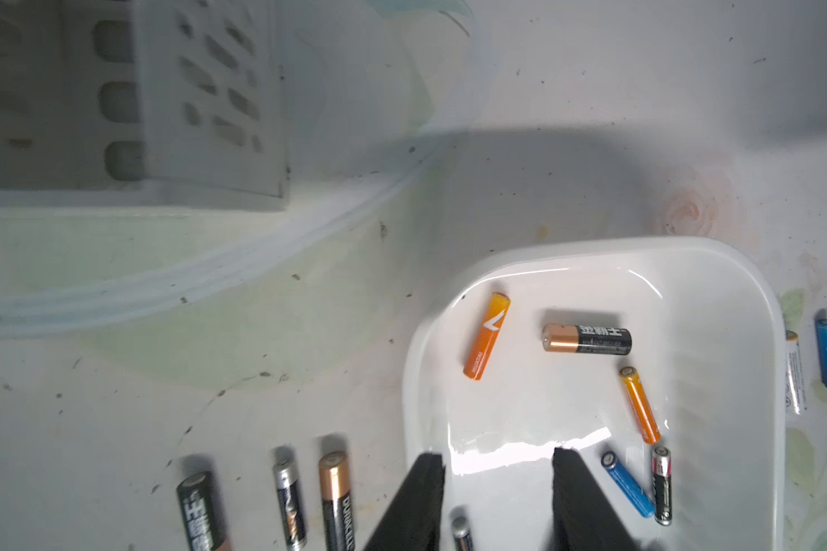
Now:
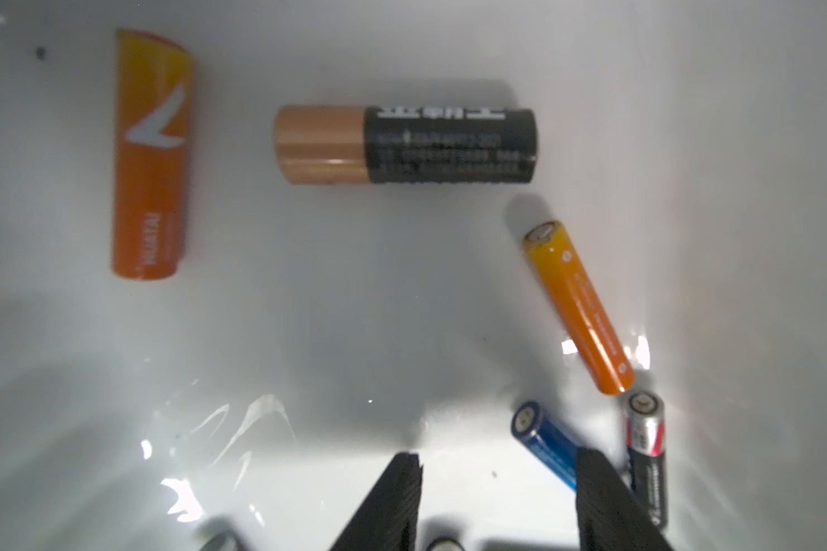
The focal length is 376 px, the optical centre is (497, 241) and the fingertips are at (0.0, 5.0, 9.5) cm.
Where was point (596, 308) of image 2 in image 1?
[647, 405]
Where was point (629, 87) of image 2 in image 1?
[661, 322]
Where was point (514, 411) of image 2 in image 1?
[605, 455]
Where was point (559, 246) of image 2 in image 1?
[634, 378]
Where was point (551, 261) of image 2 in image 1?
[630, 384]
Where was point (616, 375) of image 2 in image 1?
[653, 434]
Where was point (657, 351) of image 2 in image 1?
[670, 427]
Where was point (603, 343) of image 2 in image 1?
[648, 420]
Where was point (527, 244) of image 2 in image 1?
[621, 376]
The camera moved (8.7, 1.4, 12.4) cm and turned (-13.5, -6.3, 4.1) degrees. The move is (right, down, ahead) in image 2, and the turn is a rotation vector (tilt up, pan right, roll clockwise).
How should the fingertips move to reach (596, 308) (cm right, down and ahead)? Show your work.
In image 1: (647, 405)
Lens distortion: small
With the camera's turn undone = (647, 405) rotated by (13.5, 6.3, -4.1) degrees = (693, 301)
Shift in x = 693 - 596 = 97 px
Pixels from centre = 693 - 497 = 196 px
Depth = (focal length · move right - pixels from centre · move ahead) / shift = (376 · 8.7 - 196 · 12.4) / 97 = (3271.2 - 2430.4) / 97 = 840.8 / 97 = 8.7 cm
Right of the camera = (x - centre x) · depth / focal length = (596 - 497) · 8.7 / 376 = 2.3 cm
Down from the camera = (y - centre y) · depth / focal length = (308 - 241) · 8.7 / 376 = 1.6 cm
From the fingertips = (right, down, depth) - fingertips = (2.3, 1.6, 8.7) - (0.0, 5.0, 9.5) = (2.3, -3.4, -0.8) cm
Would closing now pinch that exact spot? no
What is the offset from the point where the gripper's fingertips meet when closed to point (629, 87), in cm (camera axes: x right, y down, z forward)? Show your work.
In image 1: (661, 322)
Lens distortion: small, but non-square pixels can throw off triangulation
Depth by eye ≈ 7.9 cm
Right of the camera ≈ 2.8 cm
Down from the camera ≈ -3.0 cm
From the fingertips = (right, down, depth) - fingertips = (2.8, -3.0, 7.9) - (0.0, 5.0, 9.5) = (2.8, -8.0, -1.6) cm
Would closing now pinch that exact spot? no
